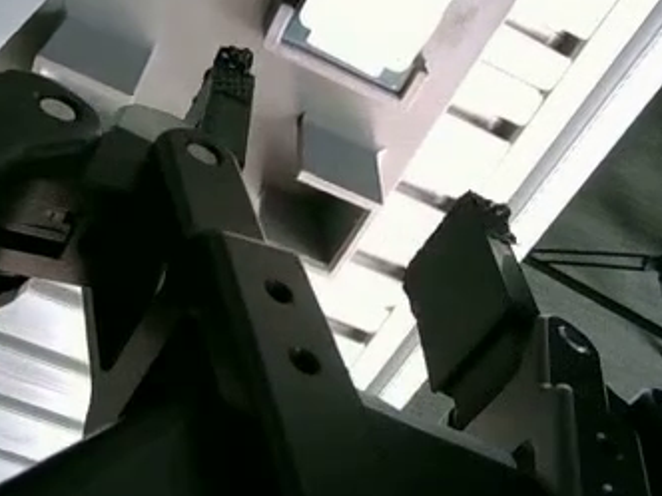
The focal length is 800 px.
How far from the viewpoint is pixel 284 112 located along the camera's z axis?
11.86 inches

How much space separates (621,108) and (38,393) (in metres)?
0.300

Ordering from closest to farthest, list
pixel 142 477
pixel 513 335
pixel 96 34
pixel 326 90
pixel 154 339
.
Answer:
pixel 142 477, pixel 154 339, pixel 513 335, pixel 96 34, pixel 326 90

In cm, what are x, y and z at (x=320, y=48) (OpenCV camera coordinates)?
(-0.4, -6.9, 27.2)

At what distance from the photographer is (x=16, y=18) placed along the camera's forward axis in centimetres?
20.3

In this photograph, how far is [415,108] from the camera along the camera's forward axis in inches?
11.89

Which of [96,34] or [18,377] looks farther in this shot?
[18,377]

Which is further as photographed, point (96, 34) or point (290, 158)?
point (290, 158)

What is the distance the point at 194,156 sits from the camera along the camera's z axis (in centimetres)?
11.0

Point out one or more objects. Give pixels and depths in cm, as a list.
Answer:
- cpu (377, 4): 26.2 cm

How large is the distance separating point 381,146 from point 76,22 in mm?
123

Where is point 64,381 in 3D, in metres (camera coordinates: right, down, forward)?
(-0.132, 0.066, 0.388)

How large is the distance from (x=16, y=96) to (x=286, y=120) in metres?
0.205

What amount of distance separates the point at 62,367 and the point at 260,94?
0.179 meters

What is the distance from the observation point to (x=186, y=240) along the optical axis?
0.306ft

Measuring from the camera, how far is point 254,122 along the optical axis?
0.303 meters

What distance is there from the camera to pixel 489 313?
136 mm

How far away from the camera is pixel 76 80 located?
250mm
